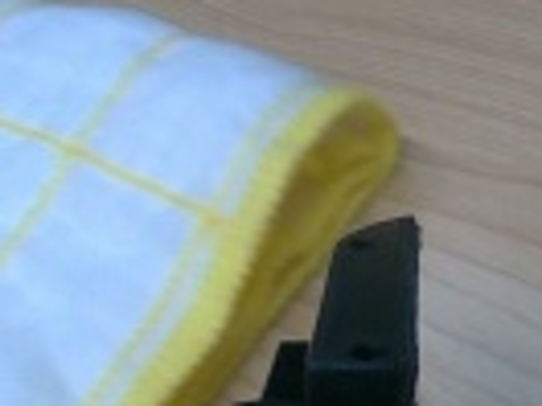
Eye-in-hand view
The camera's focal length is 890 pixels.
What's the camera's distance to the spot at (x=178, y=248)? Tell me briefly.
I'd estimate 15.8 cm.
distance camera the spot at (x=182, y=354)
Tell me briefly.
Its depth is about 14.9 cm.
Looking at this photo, what's the depth of the spot at (x=231, y=264)? Tell me briefly.
That's 15.2 cm.
